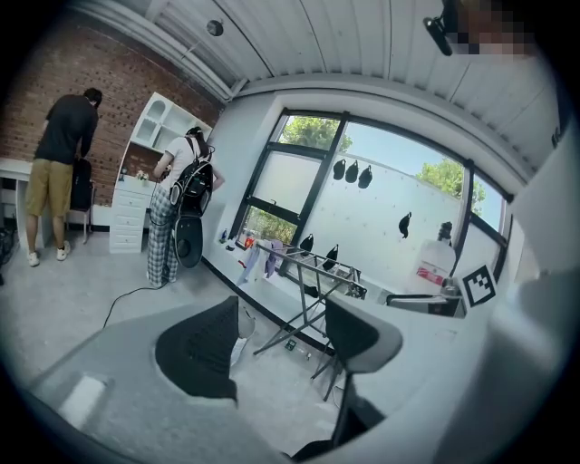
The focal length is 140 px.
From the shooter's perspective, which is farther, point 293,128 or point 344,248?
point 293,128

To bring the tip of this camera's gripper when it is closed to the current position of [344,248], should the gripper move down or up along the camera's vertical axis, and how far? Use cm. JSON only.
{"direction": "down", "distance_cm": 15.3}

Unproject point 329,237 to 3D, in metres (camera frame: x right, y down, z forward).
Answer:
(0.487, 0.091, 1.472)

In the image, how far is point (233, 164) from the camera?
1647 millimetres

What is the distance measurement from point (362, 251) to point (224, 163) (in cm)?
206.4

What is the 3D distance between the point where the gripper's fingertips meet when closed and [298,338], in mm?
1482

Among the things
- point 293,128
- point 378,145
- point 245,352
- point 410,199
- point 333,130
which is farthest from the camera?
point 293,128

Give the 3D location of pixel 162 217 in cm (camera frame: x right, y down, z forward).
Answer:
(-97.0, -9.3, 87.1)

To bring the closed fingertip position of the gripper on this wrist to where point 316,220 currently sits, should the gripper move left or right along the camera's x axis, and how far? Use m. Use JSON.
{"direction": "right", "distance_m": 0.350}

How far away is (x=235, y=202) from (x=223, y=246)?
598 millimetres

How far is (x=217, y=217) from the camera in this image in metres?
1.69

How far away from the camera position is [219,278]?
5.286 ft

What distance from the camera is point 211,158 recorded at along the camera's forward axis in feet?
3.35

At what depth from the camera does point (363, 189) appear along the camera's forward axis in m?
1.34

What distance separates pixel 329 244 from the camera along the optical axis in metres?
1.47

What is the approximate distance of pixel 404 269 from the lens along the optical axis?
1128 mm

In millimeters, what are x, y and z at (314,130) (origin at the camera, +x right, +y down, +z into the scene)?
(382, -1315, 1576)

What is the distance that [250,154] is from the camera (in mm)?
1625

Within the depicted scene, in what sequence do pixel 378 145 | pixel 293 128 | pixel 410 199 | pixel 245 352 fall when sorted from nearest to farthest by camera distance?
1. pixel 245 352
2. pixel 410 199
3. pixel 378 145
4. pixel 293 128

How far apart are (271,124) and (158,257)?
6.854ft

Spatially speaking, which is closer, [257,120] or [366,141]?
[366,141]

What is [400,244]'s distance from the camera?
1.16 meters

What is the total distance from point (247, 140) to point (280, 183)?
721 millimetres

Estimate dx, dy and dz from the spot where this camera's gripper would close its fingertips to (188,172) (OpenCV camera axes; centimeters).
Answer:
(-72.2, -47.3, 73.3)

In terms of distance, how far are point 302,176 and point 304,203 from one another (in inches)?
13.66

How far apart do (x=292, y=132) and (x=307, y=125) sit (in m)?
0.24

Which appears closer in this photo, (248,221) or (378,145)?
(378,145)
